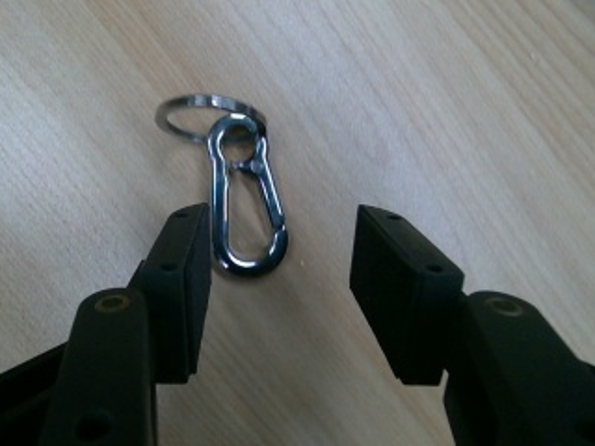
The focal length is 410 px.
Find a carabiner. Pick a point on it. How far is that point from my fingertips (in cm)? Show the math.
Where the fingertips would meet: pixel (280, 246), depth ≈ 11.2 cm
Carabiner: pixel (253, 166), depth ≈ 12.3 cm
Ahead = object depth - fingertip depth = 12.3 - 11.2 = 1.1 cm
Right of the fingertips ≈ -0.7 cm
Down from the fingertips ≈ -2.4 cm
Distance = sqrt(ahead^2 + right^2 + down^2) = sqrt(1.1^2 + (-0.7)^2 + (-2.4)^2) = 2.7 cm
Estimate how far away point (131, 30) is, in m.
0.120
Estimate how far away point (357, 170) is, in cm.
12.7
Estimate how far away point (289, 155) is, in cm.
12.5
